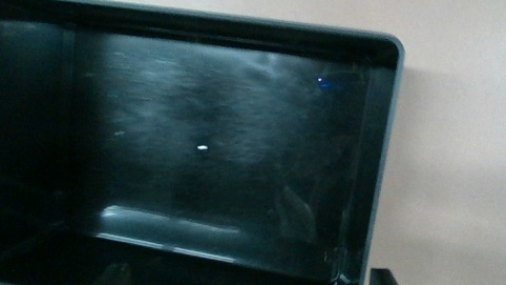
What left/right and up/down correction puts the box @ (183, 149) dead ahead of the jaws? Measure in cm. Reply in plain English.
Before approaching the box @ (183, 149), the arm must first move 7.8 cm left and 1.6 cm up.
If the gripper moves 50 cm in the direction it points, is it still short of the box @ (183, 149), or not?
nope
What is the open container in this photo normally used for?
It is normally used for holding or storing things.
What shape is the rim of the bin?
The rim looks rectangular with a rounded corner, though part of it is out of view.
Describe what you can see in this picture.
A black open bin with a glossy, scuffed inside fills most of the view and runs past the left side of the photo. It sits against a plain pinkish-beige surface. There are a few bright reflections inside it, and a small dark shape pokes in at the bottom edge near the right.
